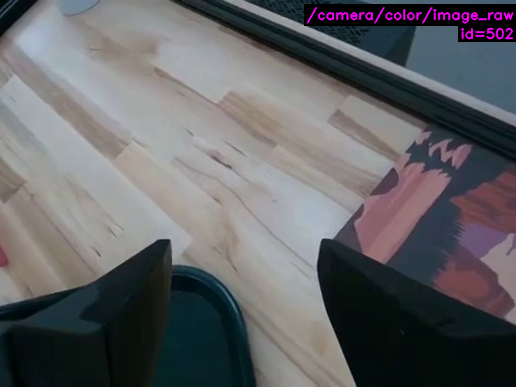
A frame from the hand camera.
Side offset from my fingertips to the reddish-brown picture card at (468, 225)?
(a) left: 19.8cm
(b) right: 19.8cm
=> (b) right: 19.8cm
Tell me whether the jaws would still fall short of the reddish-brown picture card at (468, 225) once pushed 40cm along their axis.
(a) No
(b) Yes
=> (a) No
